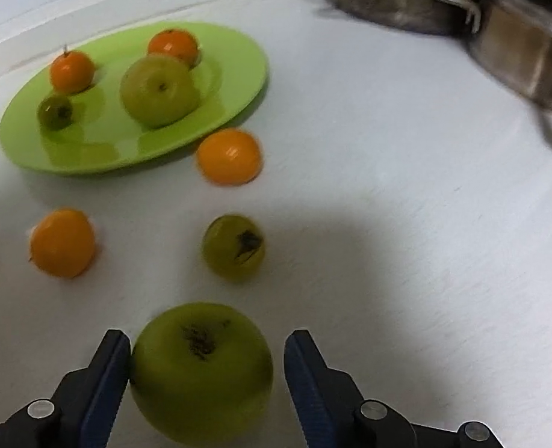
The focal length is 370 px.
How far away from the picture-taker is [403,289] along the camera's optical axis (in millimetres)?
169

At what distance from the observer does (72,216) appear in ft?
0.528

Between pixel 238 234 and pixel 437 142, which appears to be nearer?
pixel 238 234

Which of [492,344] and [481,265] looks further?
[481,265]

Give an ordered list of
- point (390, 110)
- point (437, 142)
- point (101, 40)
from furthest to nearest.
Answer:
point (101, 40), point (390, 110), point (437, 142)

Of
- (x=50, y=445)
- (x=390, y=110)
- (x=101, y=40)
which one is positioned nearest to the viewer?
(x=50, y=445)

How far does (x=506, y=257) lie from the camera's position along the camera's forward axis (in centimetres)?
18.1

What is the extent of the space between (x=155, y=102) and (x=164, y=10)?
278 millimetres

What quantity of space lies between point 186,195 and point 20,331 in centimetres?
11.8

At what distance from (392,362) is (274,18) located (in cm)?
36.8

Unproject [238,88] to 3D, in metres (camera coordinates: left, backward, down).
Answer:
(0.024, -0.245, -0.094)

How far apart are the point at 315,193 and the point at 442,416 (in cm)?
13.2

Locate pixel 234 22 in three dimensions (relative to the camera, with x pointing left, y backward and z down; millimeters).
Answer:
(37, -366, -222)

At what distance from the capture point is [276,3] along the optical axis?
40.5cm

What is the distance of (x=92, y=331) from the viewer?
0.499 ft

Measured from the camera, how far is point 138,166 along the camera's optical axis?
21.9 centimetres

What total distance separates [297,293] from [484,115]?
0.739ft

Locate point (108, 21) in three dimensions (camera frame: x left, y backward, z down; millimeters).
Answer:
(192, -370, -251)

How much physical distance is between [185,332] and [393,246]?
121 millimetres

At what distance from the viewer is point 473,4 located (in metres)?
0.278

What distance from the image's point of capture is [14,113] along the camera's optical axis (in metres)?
0.242

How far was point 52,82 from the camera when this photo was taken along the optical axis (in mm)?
261

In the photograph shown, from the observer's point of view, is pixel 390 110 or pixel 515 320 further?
pixel 390 110
